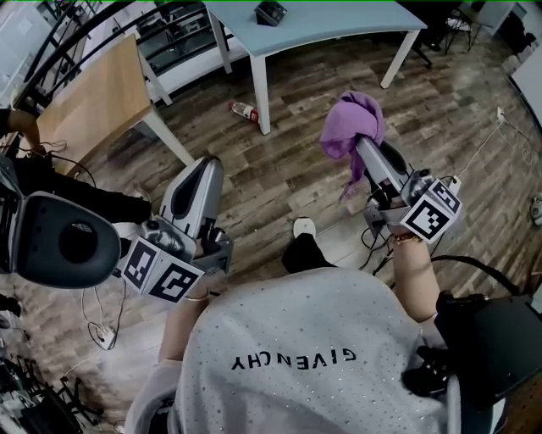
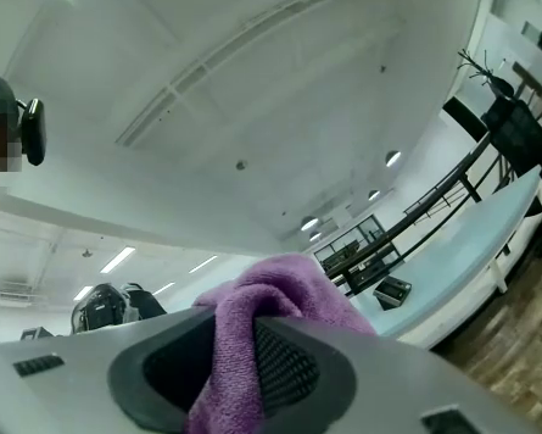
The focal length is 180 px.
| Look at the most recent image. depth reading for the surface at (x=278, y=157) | 3.9 m |
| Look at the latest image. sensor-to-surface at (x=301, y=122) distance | 3.5 m |
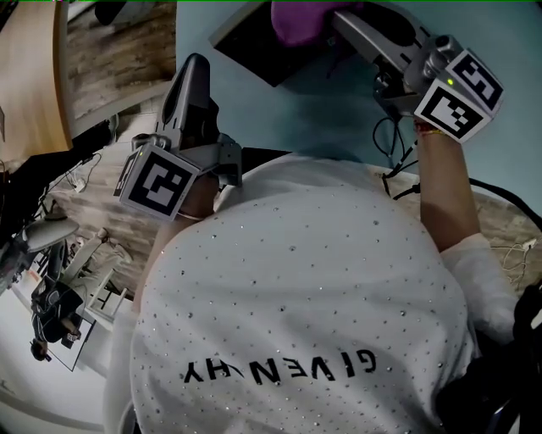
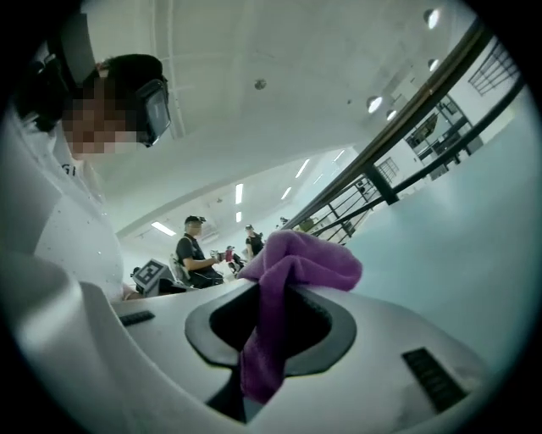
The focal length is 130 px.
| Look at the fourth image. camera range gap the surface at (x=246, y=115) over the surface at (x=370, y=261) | 2.2 m |
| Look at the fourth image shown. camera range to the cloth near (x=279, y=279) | 0.1 m |
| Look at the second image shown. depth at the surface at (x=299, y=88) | 2.8 m |
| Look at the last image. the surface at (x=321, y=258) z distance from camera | 0.1 m |
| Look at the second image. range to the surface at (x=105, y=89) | 1.3 m |
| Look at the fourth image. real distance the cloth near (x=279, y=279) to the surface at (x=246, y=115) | 3.3 m |
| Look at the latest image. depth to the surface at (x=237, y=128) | 2.3 m |
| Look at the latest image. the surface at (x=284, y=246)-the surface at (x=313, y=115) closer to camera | The surface at (x=284, y=246) |
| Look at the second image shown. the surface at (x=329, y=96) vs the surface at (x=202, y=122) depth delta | 0.8 m |
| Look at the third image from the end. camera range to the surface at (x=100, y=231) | 1.3 m |
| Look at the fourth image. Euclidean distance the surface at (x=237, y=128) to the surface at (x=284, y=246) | 2.9 m |
